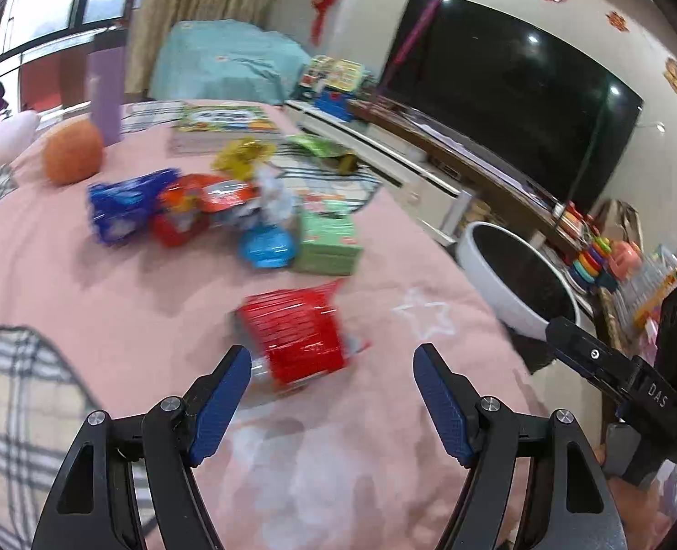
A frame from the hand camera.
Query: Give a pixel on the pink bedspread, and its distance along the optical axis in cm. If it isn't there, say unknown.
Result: (x=115, y=304), 15.3 centimeters
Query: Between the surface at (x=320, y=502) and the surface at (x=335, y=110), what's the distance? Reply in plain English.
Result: About 162.2 centimeters.
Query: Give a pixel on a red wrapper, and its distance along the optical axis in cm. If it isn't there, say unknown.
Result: (x=298, y=336), 13.6 centimeters
